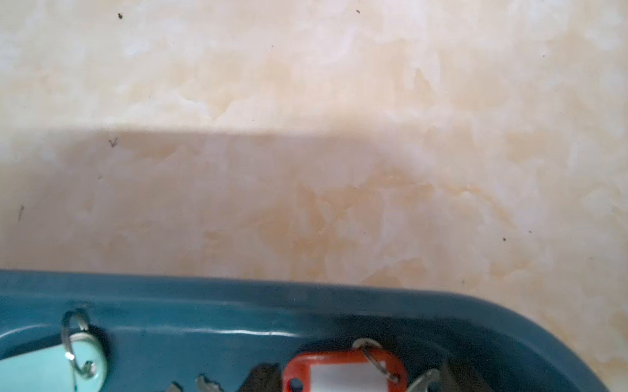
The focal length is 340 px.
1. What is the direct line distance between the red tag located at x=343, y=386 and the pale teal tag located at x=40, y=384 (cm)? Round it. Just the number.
12
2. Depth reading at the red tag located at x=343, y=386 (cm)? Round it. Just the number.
12
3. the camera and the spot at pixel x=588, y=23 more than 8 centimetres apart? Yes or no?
Yes
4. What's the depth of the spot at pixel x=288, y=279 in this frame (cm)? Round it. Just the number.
15
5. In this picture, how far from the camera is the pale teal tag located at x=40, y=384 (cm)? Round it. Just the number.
14
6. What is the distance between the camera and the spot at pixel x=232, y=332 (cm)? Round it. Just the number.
14
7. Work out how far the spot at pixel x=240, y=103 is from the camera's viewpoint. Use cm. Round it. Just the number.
17
